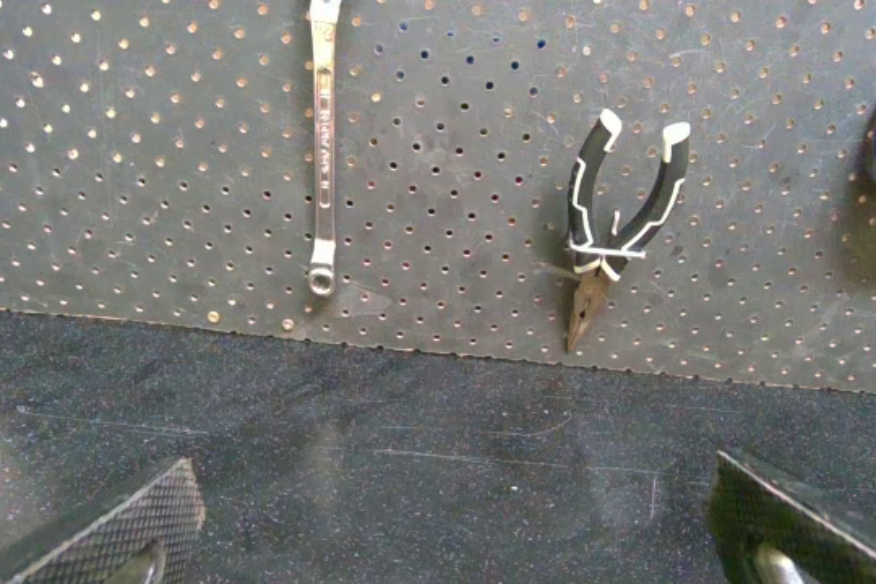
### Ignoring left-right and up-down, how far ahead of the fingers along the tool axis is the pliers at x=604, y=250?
Approximately 224 mm

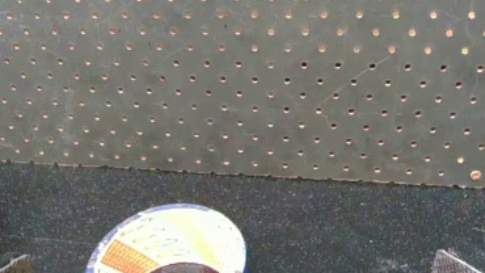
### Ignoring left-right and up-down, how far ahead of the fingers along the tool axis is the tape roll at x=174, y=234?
Approximately 140 mm

